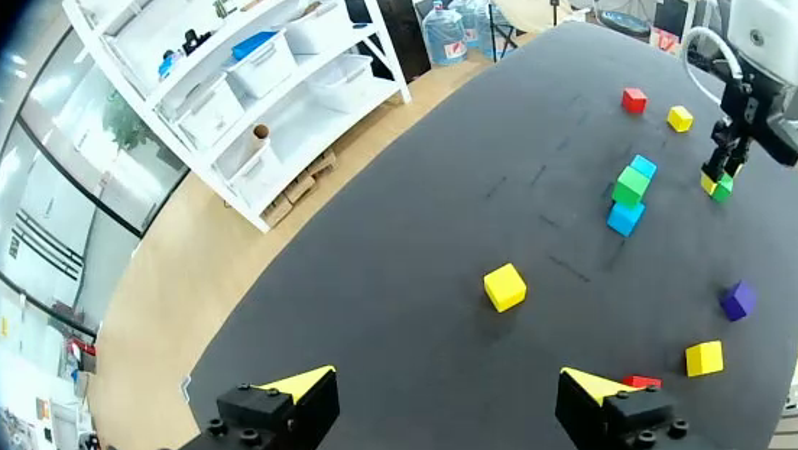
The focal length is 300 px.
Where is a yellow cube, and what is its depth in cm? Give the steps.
Location: (505, 284)
Endpoints: (488, 296), (521, 278)
Apparent size = √((521 − 488)² + (296 − 278)²) = 38 px
Real size ≈ 3.6 cm
Depth = focal length × real size / apparent size = 300 × 3.6 / 38 = 28.4 cm
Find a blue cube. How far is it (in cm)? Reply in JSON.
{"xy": [623, 217], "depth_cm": 28.5}
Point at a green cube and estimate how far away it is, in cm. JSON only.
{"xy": [629, 190], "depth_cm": 26.4}
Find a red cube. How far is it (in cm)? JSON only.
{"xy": [632, 99], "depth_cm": 36.1}
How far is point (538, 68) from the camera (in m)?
0.469
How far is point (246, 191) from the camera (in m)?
1.252
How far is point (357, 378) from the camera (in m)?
0.293
